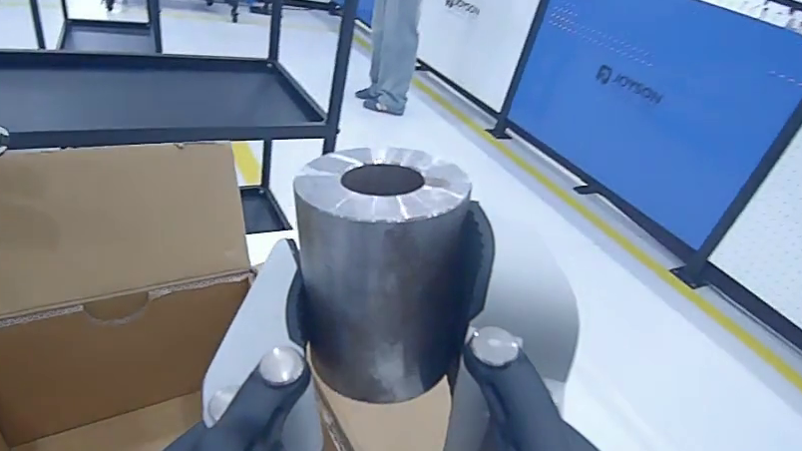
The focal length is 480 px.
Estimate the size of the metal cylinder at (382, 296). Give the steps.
Actual size ≈ 5.7 cm
Edge pixels: (382, 149), (382, 402)
Size in the image = 402 − 149 = 253 px
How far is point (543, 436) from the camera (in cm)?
7.0
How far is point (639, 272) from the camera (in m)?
2.014
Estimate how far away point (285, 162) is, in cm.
197.7
